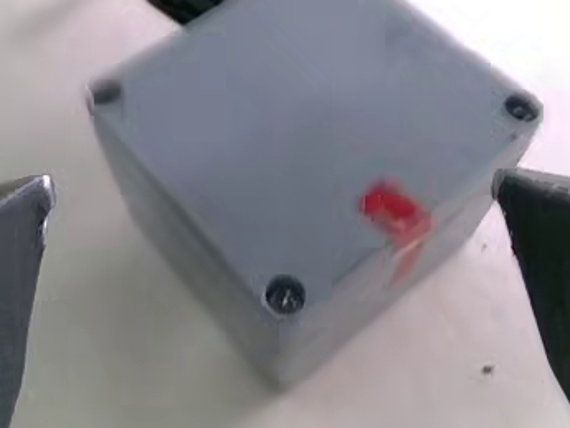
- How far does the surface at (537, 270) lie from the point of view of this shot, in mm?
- 99mm, roughly.
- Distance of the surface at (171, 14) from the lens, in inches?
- Looks like 7.2in.
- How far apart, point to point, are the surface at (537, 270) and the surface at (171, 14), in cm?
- About 12.9cm, straight-line.
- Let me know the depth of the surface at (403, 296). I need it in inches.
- Depth: 6.8in.
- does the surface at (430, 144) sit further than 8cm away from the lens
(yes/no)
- Yes
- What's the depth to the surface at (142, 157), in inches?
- 5.2in.
